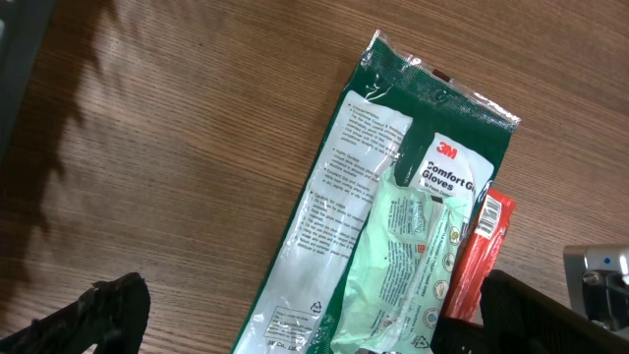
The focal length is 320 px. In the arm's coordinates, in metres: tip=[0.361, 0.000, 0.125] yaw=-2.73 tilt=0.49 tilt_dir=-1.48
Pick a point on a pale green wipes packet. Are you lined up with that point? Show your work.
Pale green wipes packet: pixel (400, 270)
Where the gripper would land: (284, 229)
Gap right in the picture ≈ 0.071 m
Gap up in the picture ≈ -0.023 m
Picture right, in the arm's axes = (cos(yaw), sin(yaw)) = (cos(-2.73), sin(-2.73)) = (-0.916, -0.400)
Picture up, in the arm's axes = (-sin(yaw), cos(yaw)) = (0.400, -0.916)
Move = gap right · picture right + gap up · picture up = 0.071 · (-0.916, -0.400) + (-0.023) · (0.400, -0.916) = (-0.074, -0.007) m
Target = tip + move = (0.361, 0.000) + (-0.074, -0.007) = (0.287, -0.007) m
Length of the move = √((-0.074)² + (-0.007)²) = 0.074 m
Lined up (within 0.02 m)? 0.074 ≥ 0.02, so no
